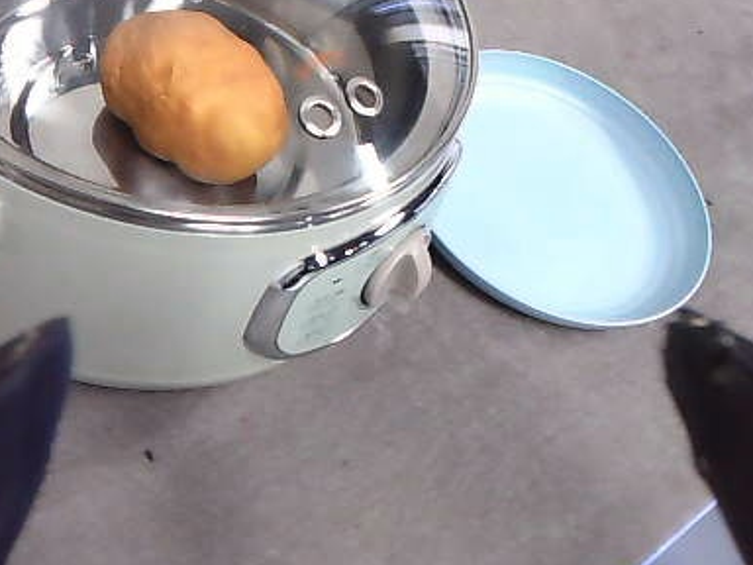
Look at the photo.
approach-axis distance from the fingertips to the lidded steamer at (153, 222):
0.144 metres.
sideways move to the lidded steamer at (153, 222):
Left by 0.070 metres.
